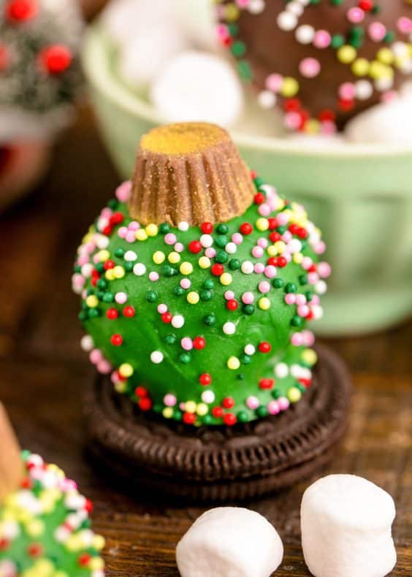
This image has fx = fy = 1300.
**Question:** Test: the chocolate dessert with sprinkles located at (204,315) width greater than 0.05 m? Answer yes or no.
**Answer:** no

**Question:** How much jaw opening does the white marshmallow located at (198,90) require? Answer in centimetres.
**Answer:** 1.7 cm

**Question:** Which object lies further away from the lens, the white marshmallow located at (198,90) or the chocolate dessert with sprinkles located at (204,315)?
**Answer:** the white marshmallow

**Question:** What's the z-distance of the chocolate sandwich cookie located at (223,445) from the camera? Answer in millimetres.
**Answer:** 216 mm

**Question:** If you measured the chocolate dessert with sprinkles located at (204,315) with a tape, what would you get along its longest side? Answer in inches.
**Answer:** 2.4 in

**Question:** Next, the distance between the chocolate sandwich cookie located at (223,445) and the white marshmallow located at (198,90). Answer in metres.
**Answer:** 0.071 m

